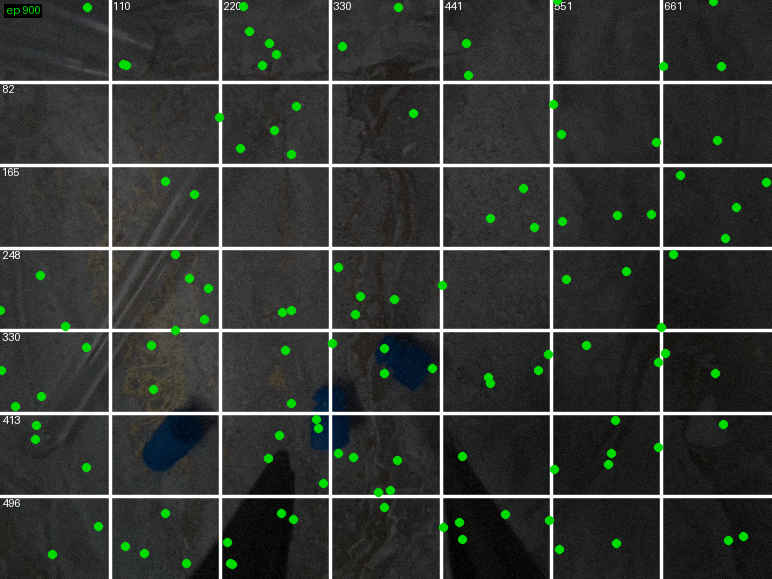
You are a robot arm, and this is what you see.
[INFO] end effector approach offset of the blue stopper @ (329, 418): 4 centimetres
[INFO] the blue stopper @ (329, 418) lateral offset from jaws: 2 centimetres to the left
